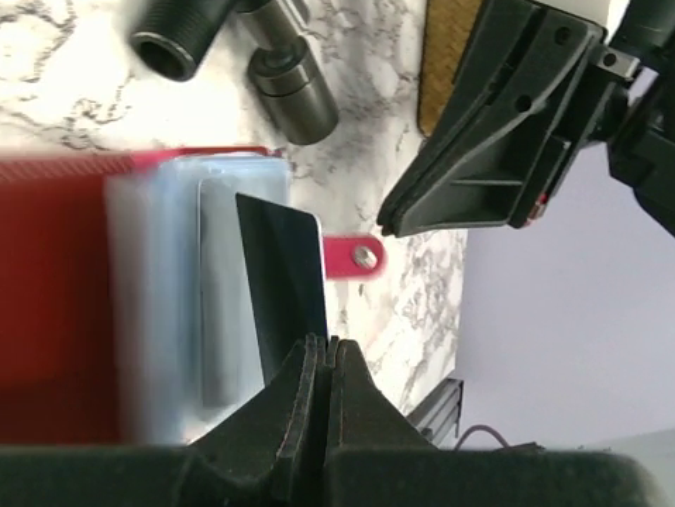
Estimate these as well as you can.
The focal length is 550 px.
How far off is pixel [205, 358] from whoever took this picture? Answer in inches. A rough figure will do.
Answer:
7 inches.
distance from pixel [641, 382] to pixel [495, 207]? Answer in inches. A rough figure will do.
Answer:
24 inches.
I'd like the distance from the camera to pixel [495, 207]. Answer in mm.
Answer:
285 millimetres.
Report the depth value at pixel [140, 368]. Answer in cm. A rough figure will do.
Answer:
17 centimetres.
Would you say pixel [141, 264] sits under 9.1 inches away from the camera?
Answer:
Yes.
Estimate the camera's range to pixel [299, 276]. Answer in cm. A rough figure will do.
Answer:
15 centimetres.
